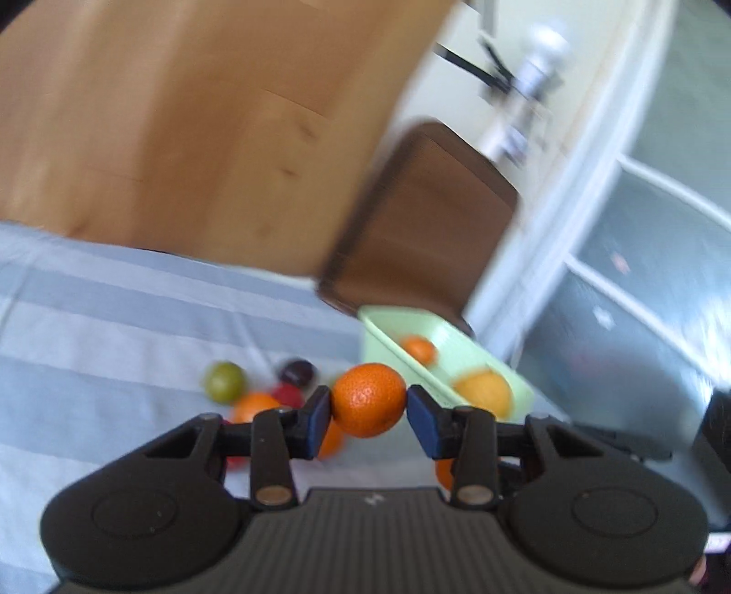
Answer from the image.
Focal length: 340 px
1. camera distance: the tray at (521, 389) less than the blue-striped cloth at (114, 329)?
No
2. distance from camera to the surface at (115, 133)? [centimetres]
24.4 centimetres
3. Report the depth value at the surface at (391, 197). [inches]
18.3 inches
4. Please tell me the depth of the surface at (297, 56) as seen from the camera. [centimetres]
30.1 centimetres
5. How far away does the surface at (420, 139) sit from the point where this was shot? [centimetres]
42.0 centimetres
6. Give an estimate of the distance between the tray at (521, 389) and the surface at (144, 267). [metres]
0.434 metres
